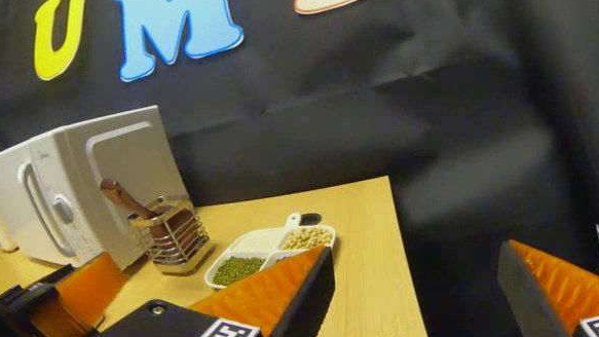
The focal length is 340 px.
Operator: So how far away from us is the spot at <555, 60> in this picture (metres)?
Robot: 0.375 metres
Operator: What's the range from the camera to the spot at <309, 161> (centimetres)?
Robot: 68.7 centimetres
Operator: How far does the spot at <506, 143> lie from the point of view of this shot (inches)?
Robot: 21.0 inches
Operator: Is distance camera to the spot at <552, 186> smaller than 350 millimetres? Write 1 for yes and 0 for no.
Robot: 0
